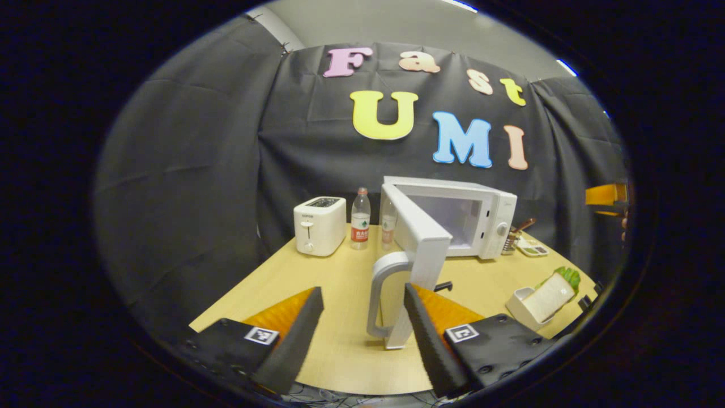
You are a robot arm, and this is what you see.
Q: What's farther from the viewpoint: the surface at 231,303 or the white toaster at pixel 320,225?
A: The white toaster at pixel 320,225.
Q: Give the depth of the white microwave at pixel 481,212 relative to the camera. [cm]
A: 48.6 cm.
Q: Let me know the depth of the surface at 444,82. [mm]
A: 729 mm.
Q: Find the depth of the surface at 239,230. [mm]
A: 748 mm.
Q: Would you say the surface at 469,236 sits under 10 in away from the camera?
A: Nope.
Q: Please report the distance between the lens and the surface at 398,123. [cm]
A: 79.9 cm.
